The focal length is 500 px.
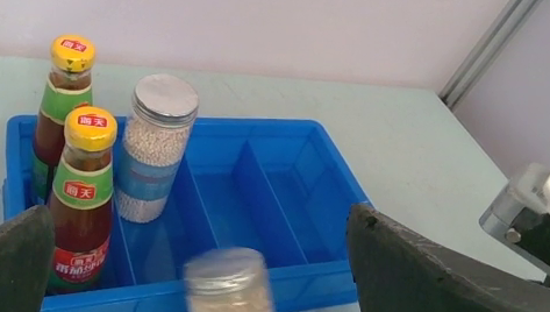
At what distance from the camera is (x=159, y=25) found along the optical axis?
26.50 inches

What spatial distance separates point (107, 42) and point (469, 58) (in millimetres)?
640

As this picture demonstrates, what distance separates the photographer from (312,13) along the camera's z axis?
0.753m

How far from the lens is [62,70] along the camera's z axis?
0.356 m

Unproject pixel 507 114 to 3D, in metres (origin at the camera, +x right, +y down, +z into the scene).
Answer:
(0.388, -0.070, 0.906)

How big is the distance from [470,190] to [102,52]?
1.851ft

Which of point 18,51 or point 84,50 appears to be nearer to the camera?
point 84,50

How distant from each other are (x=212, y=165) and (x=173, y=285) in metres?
0.222

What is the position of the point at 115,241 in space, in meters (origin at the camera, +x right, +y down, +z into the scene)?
(-0.144, 0.077, 0.435)

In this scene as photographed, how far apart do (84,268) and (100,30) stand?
0.382m

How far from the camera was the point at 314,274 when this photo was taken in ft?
1.441

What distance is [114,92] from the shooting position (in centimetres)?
63.6

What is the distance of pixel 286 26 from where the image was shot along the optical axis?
755mm

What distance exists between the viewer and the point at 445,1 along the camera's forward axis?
83.1 centimetres

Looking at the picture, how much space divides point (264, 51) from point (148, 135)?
38.9 cm

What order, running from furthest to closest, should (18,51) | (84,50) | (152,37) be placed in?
(152,37) > (18,51) > (84,50)

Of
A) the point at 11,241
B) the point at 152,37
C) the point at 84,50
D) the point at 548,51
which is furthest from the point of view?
the point at 548,51

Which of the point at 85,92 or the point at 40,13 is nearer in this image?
the point at 85,92

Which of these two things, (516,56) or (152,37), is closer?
(152,37)

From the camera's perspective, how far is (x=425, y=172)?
769 mm

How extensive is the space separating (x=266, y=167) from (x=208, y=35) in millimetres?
227

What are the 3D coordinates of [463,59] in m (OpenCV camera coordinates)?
(0.333, -0.172, 0.951)

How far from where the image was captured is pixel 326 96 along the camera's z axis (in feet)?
2.704
